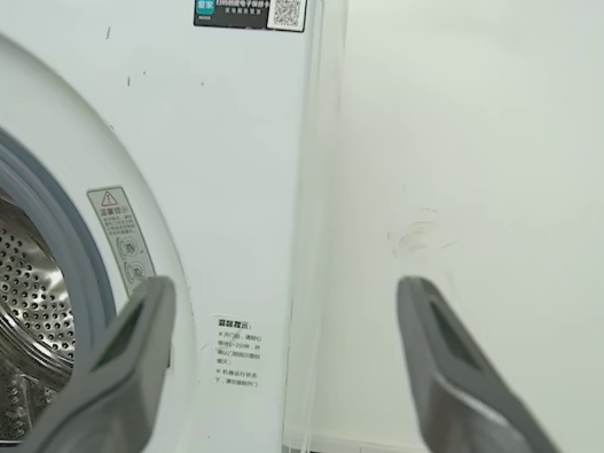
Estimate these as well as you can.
Q1. Let me know the depth of the machine @ (189, 142).
A1. It's about 360 mm away.

Q2. Which one is farther, camera-wise: the point at (346, 421) or the point at (288, 176)?
A2. Farther: the point at (346, 421)

Q3. Distance to the point at (492, 108) exceeds distance to the point at (112, 18) by how much?
A3. 596 mm, approximately.

Q4. distance the point at (288, 176) and the machine @ (189, 142)
A4. Around 66 mm.

Q5. Checking: how far is the point at (469, 40) from my camera right now?
A5. Its depth is about 939 mm.

